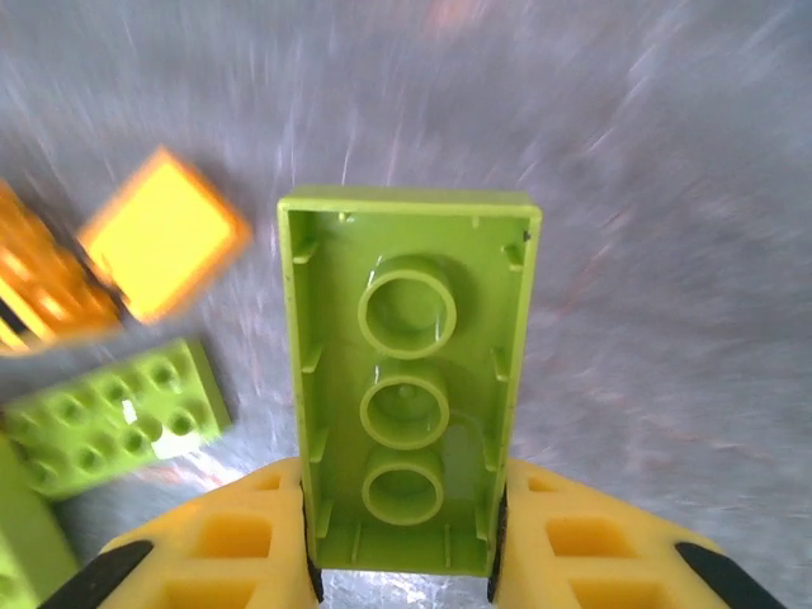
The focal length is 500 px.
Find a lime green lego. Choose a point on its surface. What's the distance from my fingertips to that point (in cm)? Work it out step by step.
Where the fingertips would meet: pixel (413, 486), depth ~ 9.3 cm
Lime green lego: pixel (410, 282), depth ~ 6.5 cm
Ahead = object depth - fingertip depth = 6.5 - 9.3 = -2.8 cm
Right of the fingertips ~ 0.0 cm
Down from the fingertips ~ -3.8 cm
Straight-line distance = sqrt(ahead**2 + right**2 + down**2) = sqrt((-2.8)**2 + 0.0**2 + (-3.8)**2) = 4.7 cm
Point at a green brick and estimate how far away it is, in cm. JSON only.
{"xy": [38, 563], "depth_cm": 14.7}
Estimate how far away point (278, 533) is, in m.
0.066
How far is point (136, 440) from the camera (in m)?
0.155
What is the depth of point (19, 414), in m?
0.154
